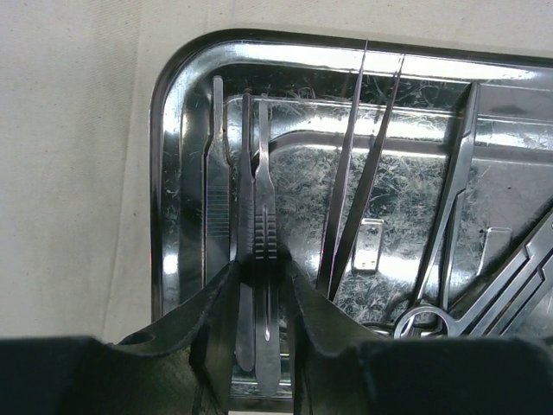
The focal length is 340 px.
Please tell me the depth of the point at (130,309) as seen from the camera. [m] 0.155
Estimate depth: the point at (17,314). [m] 0.153
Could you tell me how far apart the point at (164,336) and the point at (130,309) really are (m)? 0.095
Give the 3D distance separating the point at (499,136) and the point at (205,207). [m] 0.129
